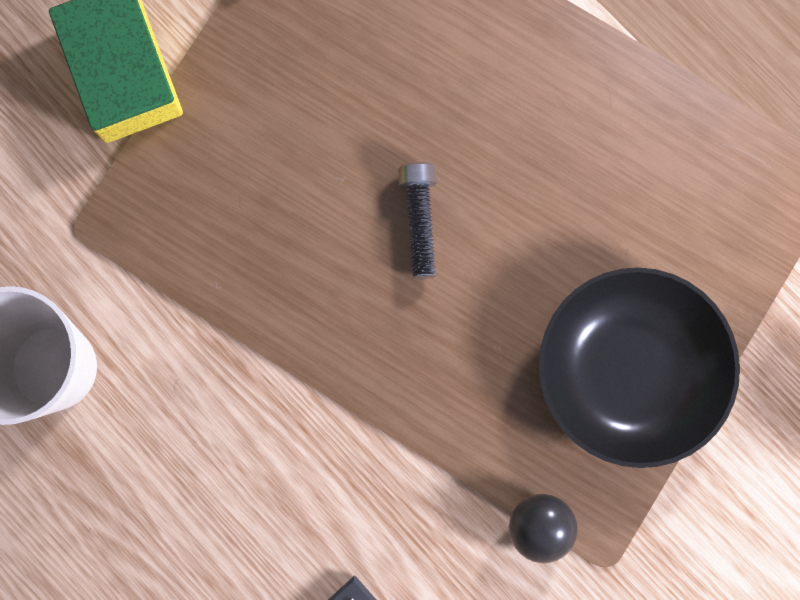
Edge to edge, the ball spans four centimetres.
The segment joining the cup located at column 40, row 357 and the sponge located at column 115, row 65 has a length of twenty centimetres.
